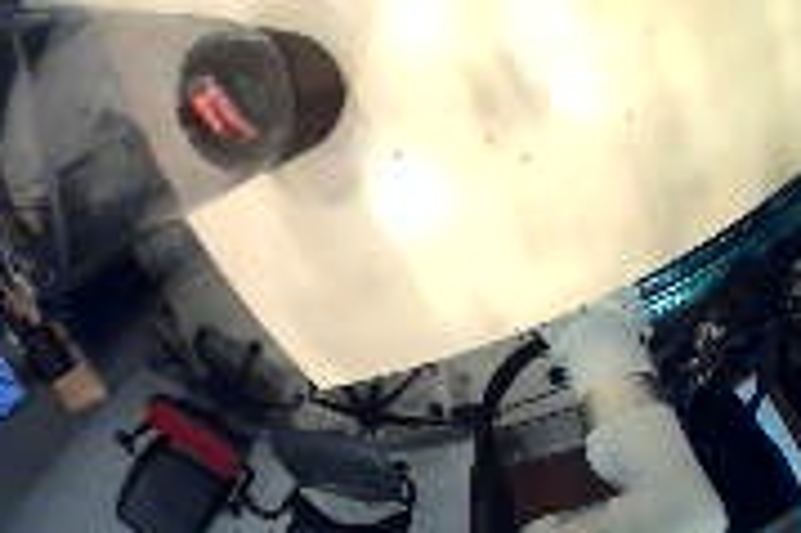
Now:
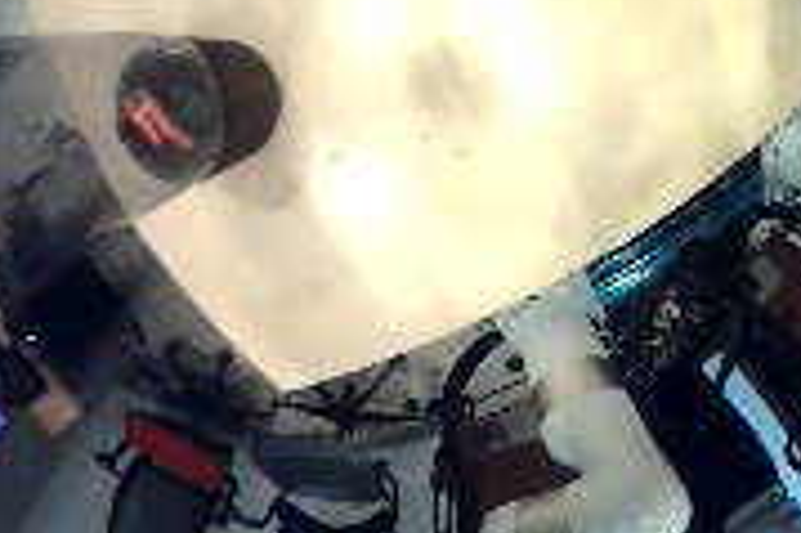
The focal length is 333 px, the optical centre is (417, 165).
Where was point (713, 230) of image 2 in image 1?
[760, 252]
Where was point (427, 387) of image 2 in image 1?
[455, 393]
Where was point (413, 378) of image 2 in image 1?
[443, 383]
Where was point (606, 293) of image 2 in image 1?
[652, 310]
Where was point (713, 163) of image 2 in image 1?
[764, 182]
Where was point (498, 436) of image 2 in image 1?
[519, 448]
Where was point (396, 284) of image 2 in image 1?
[446, 287]
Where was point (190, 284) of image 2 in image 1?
[235, 275]
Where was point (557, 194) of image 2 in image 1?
[616, 205]
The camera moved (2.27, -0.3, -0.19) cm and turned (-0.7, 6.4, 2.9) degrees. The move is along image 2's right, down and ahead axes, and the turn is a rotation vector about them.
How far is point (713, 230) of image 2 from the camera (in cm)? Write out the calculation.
In image 1: (760, 252)
Lens distortion: too large to triangulate
Estimated depth ≈ 38.1 cm
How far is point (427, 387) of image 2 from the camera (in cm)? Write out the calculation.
In image 1: (455, 393)
Lens distortion: too large to triangulate
Estimated depth ≈ 138.1 cm
